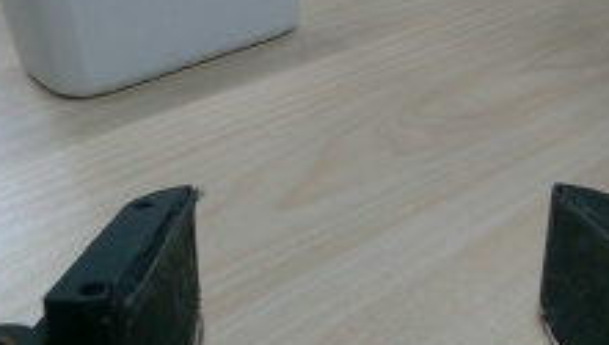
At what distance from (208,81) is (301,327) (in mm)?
158

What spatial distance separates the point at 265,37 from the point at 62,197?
15.1cm

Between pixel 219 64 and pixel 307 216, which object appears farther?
pixel 219 64

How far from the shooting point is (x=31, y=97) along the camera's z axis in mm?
276

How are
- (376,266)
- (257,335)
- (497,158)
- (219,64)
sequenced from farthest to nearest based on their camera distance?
(219,64)
(497,158)
(376,266)
(257,335)

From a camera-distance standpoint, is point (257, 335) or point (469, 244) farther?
point (469, 244)

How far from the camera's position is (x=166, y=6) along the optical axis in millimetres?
274

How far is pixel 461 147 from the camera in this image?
239mm

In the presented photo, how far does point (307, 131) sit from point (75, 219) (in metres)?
0.097

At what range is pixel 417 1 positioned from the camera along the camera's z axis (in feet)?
1.258

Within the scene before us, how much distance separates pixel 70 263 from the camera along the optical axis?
0.185 metres

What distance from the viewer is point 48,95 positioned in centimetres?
27.7

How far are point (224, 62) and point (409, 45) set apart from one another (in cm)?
10.0

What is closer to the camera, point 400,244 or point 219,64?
point 400,244

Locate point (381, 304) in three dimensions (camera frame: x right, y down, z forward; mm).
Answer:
(22, 38, 170)

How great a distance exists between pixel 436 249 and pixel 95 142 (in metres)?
0.143

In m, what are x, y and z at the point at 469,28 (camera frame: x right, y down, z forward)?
(0.096, -0.083, 0.345)

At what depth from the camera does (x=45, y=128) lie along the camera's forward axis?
25.2 cm

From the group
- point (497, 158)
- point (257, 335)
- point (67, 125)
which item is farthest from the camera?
point (67, 125)

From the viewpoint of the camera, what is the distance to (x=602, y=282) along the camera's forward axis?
81 millimetres

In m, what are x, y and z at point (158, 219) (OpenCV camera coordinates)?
(-0.021, 0.007, 0.088)

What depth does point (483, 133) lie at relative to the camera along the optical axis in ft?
0.814

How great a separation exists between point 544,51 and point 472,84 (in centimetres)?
6.3
